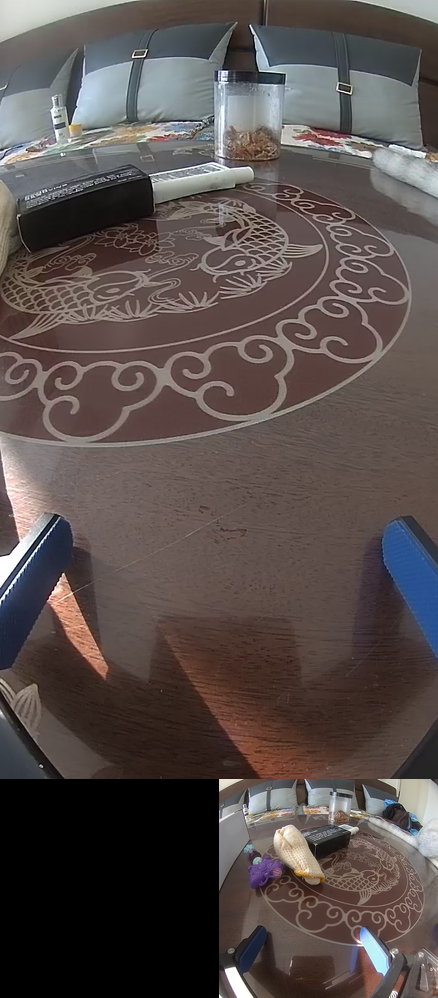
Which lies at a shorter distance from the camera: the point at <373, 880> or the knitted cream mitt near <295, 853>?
The knitted cream mitt near <295, 853> is closest.
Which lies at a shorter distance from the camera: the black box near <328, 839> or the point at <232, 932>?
The point at <232, 932> is closest.
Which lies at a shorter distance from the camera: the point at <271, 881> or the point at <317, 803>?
The point at <271, 881> is closest.
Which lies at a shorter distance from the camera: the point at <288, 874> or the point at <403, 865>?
The point at <288, 874> is closest.
